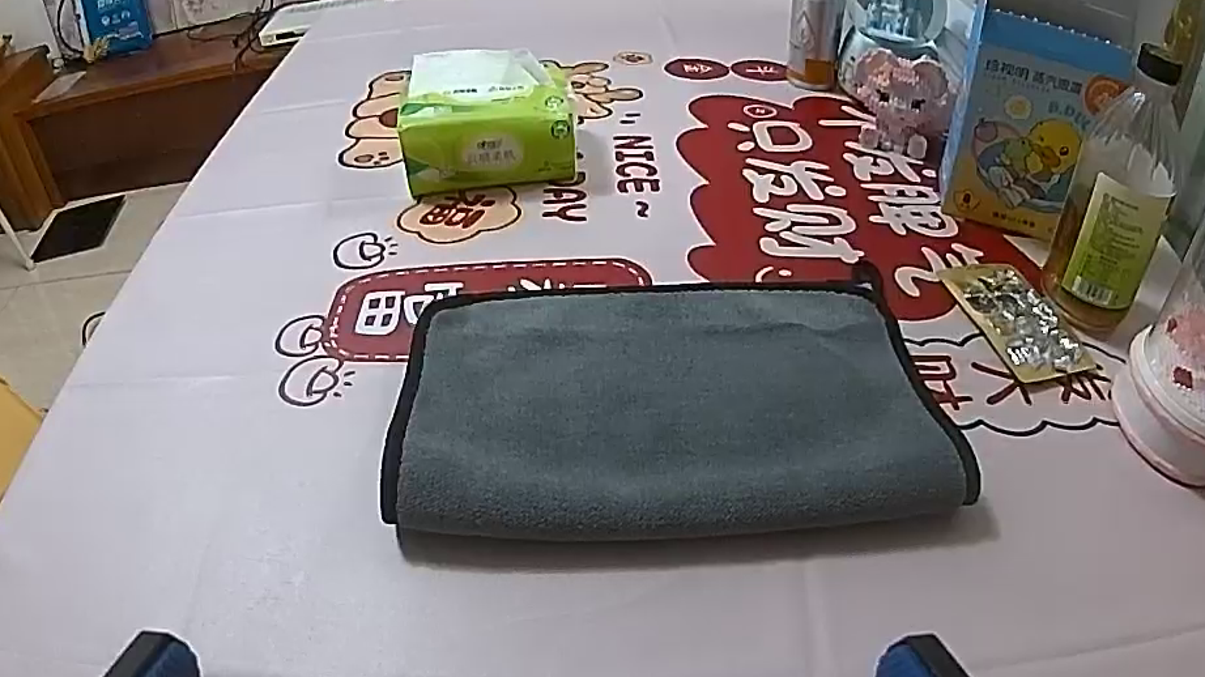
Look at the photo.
Please work out how wide the green tissue pack is. Round it. Answer: Close to 13 centimeters.
What's the distance from my viewpoint to the green tissue pack? Round it. Answer: About 57 centimeters from the camera.
